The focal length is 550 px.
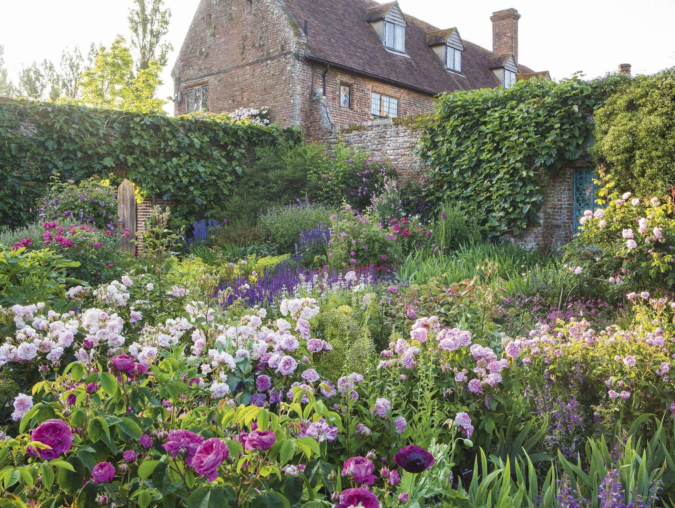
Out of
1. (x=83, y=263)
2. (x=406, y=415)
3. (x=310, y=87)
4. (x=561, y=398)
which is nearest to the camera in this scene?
(x=406, y=415)

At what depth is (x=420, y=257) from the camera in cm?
855

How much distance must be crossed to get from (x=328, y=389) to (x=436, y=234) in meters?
8.42

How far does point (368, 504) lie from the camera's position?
4.66 feet

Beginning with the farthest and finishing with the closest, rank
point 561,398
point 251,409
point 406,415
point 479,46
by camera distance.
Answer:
1. point 479,46
2. point 561,398
3. point 406,415
4. point 251,409

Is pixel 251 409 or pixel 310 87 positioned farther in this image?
pixel 310 87

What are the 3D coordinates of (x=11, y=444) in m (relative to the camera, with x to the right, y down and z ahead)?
(-0.94, 0.55, 1.59)

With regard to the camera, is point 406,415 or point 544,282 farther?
point 544,282

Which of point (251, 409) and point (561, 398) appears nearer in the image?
point (251, 409)

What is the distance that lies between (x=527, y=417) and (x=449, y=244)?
7291 mm

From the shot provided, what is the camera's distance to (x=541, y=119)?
10695mm

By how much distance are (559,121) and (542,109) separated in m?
0.42

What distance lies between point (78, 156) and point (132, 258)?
193 inches

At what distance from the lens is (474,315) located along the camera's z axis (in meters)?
4.82

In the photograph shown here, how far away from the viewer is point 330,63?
54.7 feet

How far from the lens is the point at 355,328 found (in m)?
3.89

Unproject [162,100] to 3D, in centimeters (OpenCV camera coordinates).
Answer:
(-777, -683, 2453)

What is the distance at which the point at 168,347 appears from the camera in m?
2.88

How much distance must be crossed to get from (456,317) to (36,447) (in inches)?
159

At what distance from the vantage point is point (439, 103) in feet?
41.0

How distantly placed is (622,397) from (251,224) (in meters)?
9.87

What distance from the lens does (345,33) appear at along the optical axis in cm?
1850

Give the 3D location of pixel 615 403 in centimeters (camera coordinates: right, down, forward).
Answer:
(175, 94, 347)
